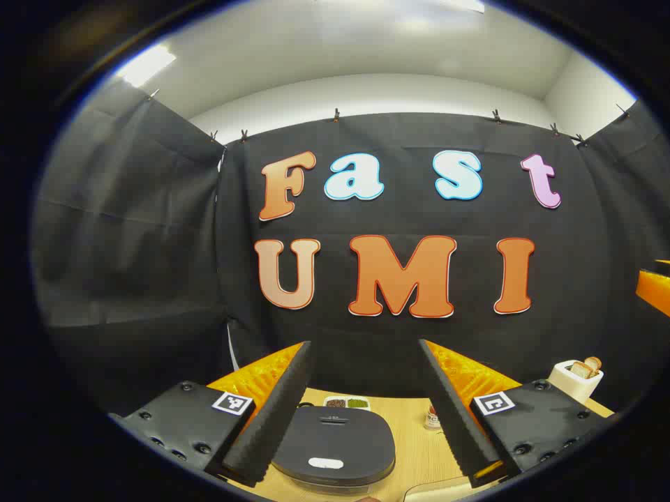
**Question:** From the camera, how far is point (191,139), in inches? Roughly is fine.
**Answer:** 32 inches.

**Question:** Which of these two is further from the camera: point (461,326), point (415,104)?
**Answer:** Point (415,104).

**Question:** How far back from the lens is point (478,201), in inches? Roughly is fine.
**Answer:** 25 inches.

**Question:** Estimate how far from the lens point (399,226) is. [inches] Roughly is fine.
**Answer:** 28 inches.

